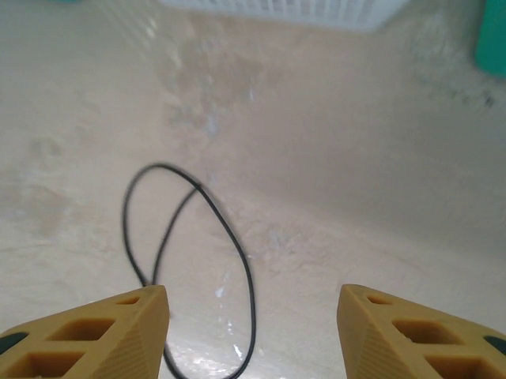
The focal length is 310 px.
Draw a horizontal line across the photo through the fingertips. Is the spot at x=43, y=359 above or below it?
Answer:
Below
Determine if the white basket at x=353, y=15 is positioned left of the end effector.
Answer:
No
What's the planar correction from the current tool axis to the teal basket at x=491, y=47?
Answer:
6.5 in to the right / 2.5 in up
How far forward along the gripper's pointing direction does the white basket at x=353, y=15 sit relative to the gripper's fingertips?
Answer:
7.1 in
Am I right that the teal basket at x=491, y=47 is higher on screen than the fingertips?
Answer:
Yes
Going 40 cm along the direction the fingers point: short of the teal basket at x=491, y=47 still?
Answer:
No
